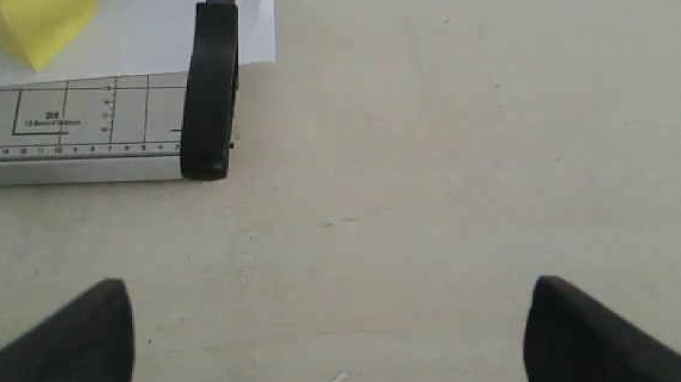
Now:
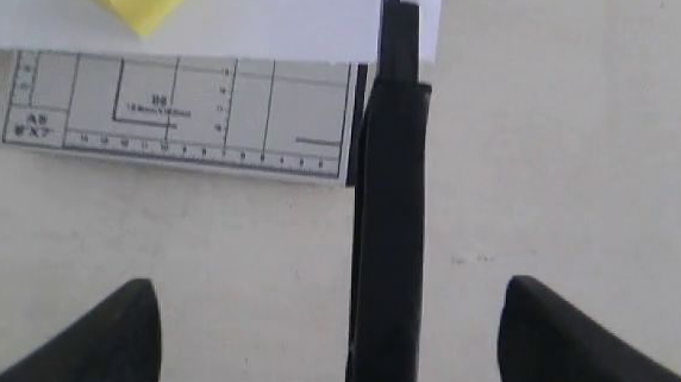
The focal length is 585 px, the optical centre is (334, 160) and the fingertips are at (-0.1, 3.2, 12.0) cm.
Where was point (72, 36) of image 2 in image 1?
out of view
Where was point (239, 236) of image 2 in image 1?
[133, 232]
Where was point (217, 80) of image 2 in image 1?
[101, 94]
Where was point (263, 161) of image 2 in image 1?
[145, 149]
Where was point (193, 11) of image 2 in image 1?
[79, 48]
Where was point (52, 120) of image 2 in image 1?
out of view
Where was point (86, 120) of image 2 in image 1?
out of view
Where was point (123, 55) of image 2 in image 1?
[21, 85]
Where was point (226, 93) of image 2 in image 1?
[109, 103]
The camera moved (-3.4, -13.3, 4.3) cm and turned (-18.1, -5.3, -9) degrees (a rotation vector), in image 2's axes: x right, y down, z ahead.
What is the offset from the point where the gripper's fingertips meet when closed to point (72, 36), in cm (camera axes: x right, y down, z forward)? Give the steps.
In image 1: out of view, so can't triangulate
Depth ≈ 30.6 cm
Right of the camera = (x − centre x) × depth / focal length = (72 − 334) × 30.6 / 585 = -13.7 cm
Down from the camera = (y − centre y) × depth / focal length = (36 − 160) × 30.6 / 585 = -6.5 cm
From the fingertips = (right, down, depth) − fingertips = (-13.7, -6.5, 30.6) − (-0.1, 3.2, 12.0) = (-13.6, -9.7, 18.6) cm
Between the fingers? no
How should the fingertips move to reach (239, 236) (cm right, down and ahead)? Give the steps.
In image 1: (133, 232)
Lens distortion: small
With the camera's turn undone = (133, 232) rotated by (18.1, 5.3, 9) degrees = (195, 18)
Shift in y = 18 − 236 = -218 px
Pixels from centre = 18 − 160 = -142 px
Depth = (focal length × move down − pixels from centre × move ahead) / shift = (585 × (-13.3) − (-142) × 4.3) / (-218) = (-7780.5 − (-610.6)) / (-218) = -7169.9 / (-218) = 32.9 cm
Right of the camera = (x − centre x) × depth / focal length = (239 − 334) × 32.9 / 585 = -5.3 cm
Down from the camera = (y − centre y) × depth / focal length = (236 − 160) × 32.9 / 585 = 4.3 cm
From the fingertips = (right, down, depth) − fingertips = (-5.3, 4.3, 32.9) − (-0.1, 3.2, 12.0) = (-5.2, 1.1, 20.9) cm
Between the fingers? no
